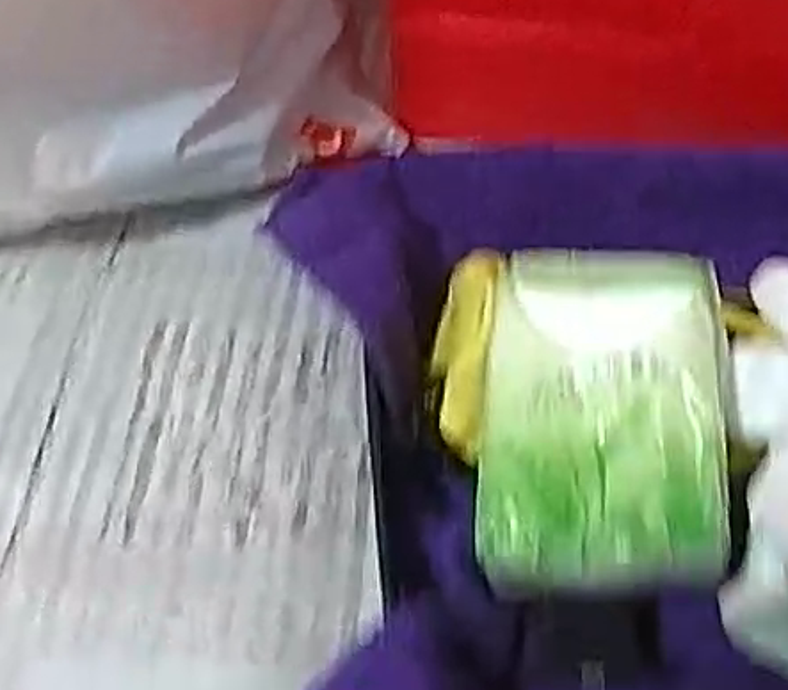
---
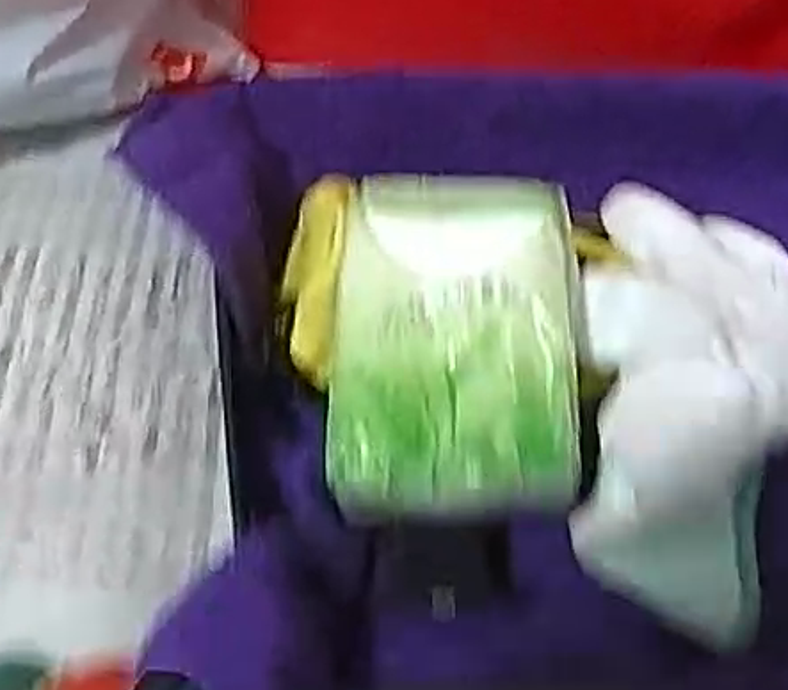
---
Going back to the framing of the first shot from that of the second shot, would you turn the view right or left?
Left

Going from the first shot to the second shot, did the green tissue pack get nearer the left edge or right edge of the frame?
Left edge

